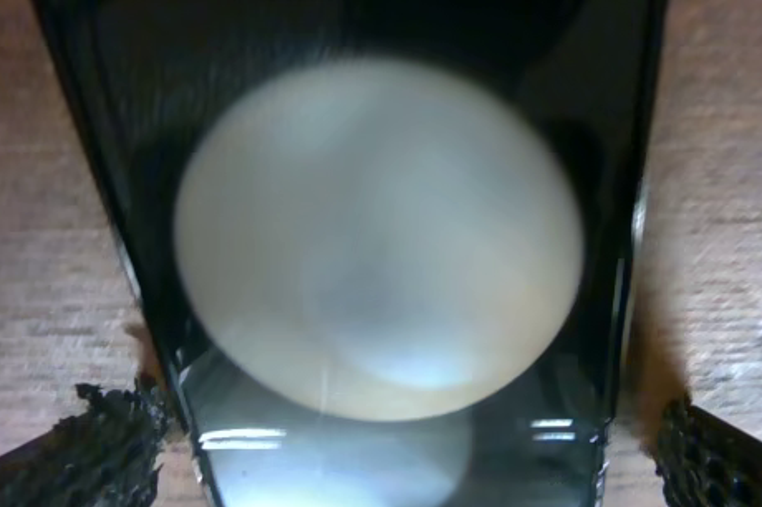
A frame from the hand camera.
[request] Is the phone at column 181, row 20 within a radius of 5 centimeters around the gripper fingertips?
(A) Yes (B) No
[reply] B
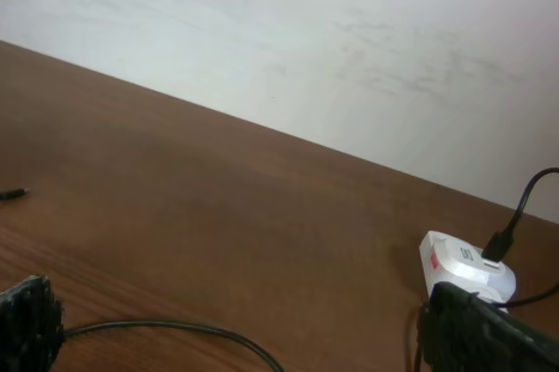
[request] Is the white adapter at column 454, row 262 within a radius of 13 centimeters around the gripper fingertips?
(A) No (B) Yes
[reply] A
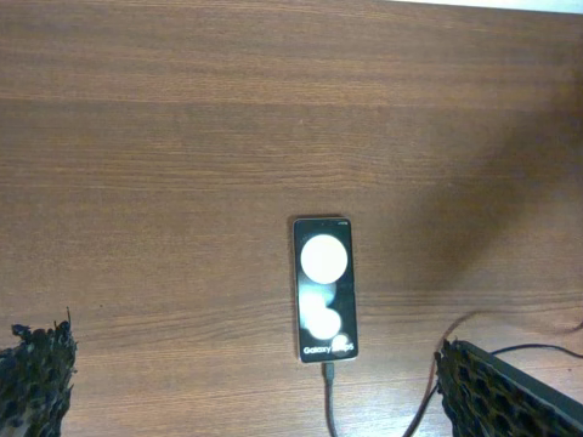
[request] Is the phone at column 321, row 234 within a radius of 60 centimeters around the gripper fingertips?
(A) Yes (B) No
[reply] A
